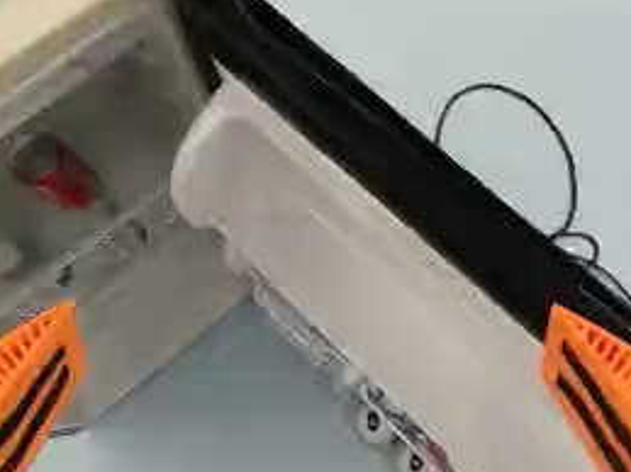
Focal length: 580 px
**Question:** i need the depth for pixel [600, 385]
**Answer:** ~15.1 centimeters

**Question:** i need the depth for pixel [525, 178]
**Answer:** ~111.4 centimeters

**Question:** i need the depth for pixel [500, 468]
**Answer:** ~36.8 centimeters

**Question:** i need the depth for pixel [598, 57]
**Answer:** ~117.9 centimeters

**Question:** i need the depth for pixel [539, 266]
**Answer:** ~25.0 centimeters

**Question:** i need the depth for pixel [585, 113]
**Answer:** ~114.8 centimeters

